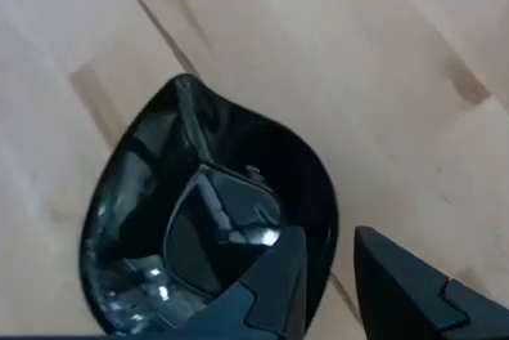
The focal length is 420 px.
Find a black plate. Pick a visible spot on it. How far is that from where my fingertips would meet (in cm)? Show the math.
Where the fingertips would meet: at (339, 249), depth ≈ 10.9 cm
Black plate: at (216, 179), depth ≈ 14.4 cm
Forward = object depth − fingertip depth = 14.4 − 10.9 = 3.5 cm
Right of the fingertips ≈ -3.9 cm
Down from the fingertips ≈ -1.8 cm
Straight-line distance = √(forward² + right² + down²) = √(3.5² + (-3.9)² + (-1.8)²) = 5.5 cm
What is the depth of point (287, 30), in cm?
16.7
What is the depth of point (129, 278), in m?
0.14
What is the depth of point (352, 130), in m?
0.16
